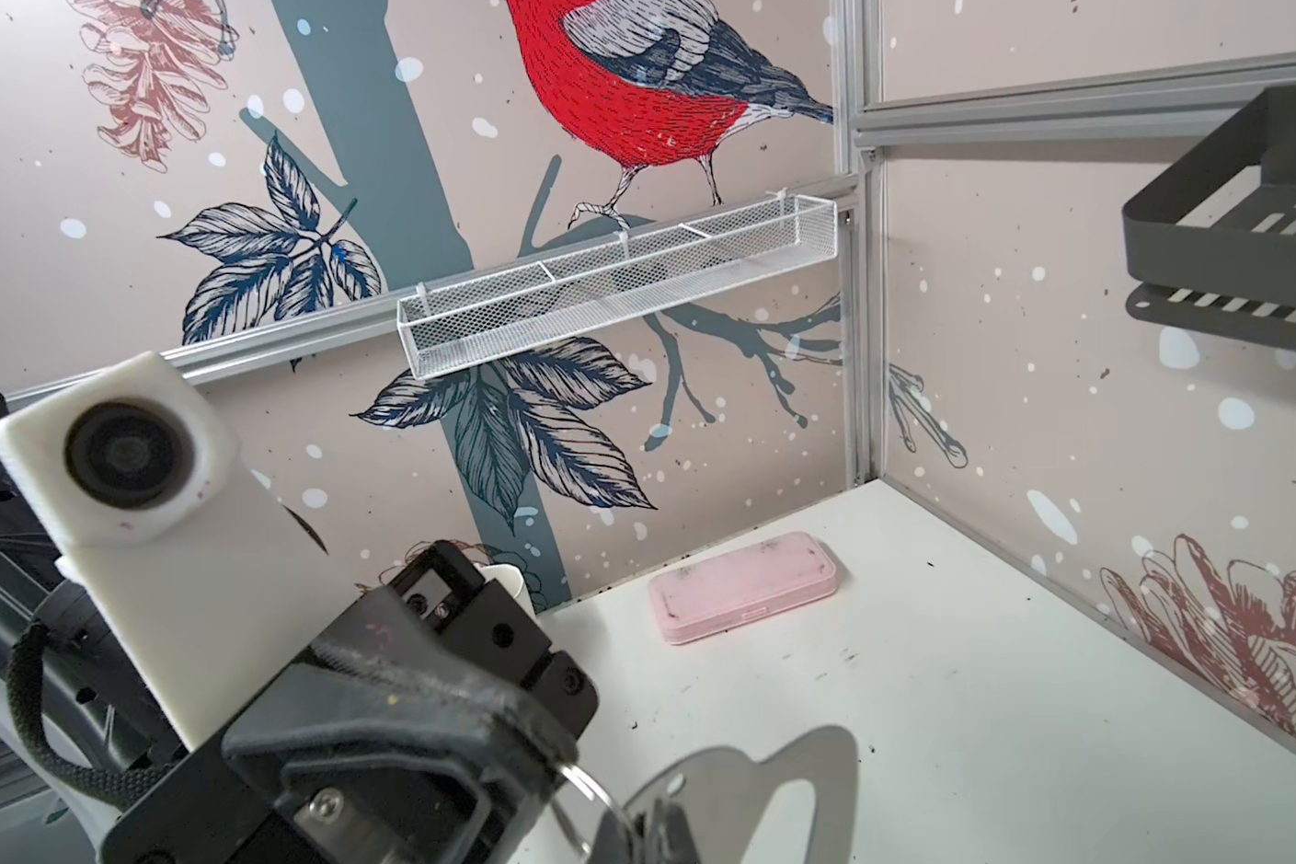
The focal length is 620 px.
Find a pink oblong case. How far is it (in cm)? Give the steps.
Position in the image: (772, 576)
Edges: (653, 614), (829, 559)
Apparent span = √((829 - 653)² + (614 - 559)²) = 184 px
Actual span ≈ 20.6 cm
Depth = focal length · actual span / apparent span = 620 · 20.6 / 184 = 69.4 cm
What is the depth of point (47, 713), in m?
0.26
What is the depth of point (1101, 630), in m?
0.58
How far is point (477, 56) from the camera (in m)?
0.58
